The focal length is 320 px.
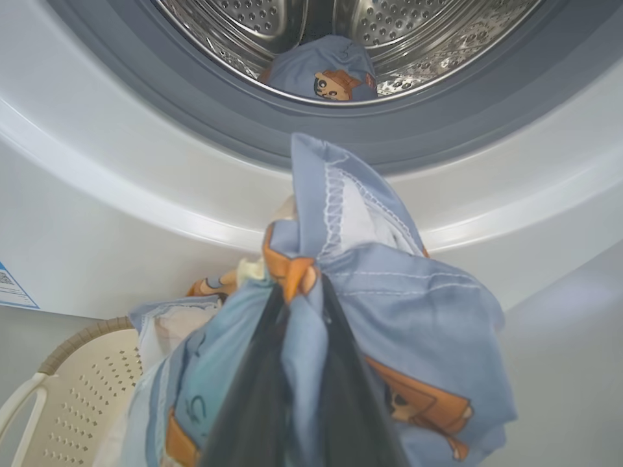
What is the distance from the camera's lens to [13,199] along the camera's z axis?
0.205 meters

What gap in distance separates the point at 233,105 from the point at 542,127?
193mm

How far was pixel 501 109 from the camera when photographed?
0.183 meters

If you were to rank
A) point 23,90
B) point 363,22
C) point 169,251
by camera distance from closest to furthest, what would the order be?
point 23,90 → point 169,251 → point 363,22

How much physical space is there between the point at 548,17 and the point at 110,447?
0.509 metres

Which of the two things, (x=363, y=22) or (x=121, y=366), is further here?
(x=363, y=22)

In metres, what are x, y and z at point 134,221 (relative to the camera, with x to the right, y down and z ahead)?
(-0.127, -0.008, 0.227)

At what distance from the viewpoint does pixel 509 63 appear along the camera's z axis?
0.190 metres

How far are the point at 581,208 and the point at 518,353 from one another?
436mm

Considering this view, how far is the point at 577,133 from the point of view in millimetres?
196

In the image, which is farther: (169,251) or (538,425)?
(538,425)

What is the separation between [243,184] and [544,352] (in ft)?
2.103

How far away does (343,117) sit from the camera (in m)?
0.229

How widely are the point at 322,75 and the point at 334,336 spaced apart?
0.317 m

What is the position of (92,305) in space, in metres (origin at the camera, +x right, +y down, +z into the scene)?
(-0.230, 0.076, 0.330)

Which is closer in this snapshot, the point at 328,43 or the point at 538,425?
the point at 328,43

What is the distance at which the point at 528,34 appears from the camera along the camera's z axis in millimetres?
183

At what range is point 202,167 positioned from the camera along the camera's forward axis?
8.42 inches

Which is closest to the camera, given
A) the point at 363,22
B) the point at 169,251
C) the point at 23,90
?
the point at 23,90

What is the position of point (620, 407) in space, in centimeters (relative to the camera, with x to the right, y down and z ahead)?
(56.4, 31.8, 55.0)

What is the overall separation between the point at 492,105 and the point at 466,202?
0.078 metres

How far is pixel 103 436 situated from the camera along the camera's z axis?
31.9 centimetres

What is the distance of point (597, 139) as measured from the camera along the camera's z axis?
0.197 meters
